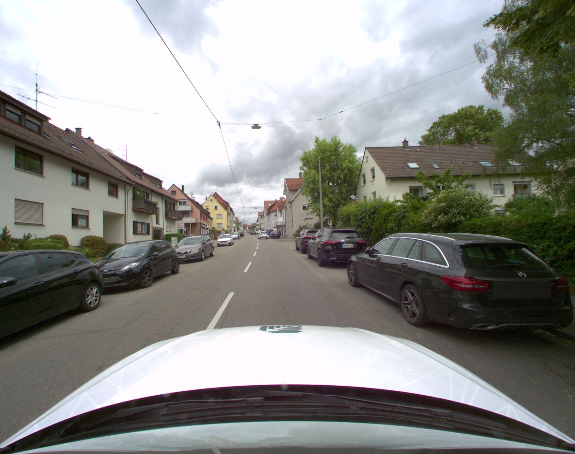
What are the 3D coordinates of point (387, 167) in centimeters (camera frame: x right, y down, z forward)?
(1070, -628, 2826)

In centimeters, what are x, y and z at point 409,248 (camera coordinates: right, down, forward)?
(217, 38, 473)

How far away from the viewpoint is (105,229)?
2213 cm

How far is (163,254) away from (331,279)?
5.93 meters

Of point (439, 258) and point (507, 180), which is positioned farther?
point (507, 180)

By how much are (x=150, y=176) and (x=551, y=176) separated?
38.2 metres

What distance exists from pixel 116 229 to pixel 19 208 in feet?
31.6

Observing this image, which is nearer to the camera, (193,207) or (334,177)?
(334,177)

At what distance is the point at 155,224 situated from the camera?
28.8 metres

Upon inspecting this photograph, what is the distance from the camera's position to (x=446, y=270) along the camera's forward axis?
3574 millimetres

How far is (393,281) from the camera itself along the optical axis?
4874 mm

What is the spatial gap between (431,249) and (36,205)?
61.6 feet

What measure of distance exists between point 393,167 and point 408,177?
6.06ft

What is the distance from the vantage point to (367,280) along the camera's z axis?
607cm

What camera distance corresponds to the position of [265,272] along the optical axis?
348 inches

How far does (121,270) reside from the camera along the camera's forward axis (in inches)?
282

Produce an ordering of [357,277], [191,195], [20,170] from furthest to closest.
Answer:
[191,195] > [20,170] > [357,277]

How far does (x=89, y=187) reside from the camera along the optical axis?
18050 millimetres

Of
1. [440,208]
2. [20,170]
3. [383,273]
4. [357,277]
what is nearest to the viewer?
[383,273]

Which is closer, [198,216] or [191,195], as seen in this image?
[198,216]

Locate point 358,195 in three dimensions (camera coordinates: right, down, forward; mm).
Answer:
(9454, -4188, 35137)

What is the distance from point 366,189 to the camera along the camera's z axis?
106 ft

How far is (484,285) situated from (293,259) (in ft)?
32.4
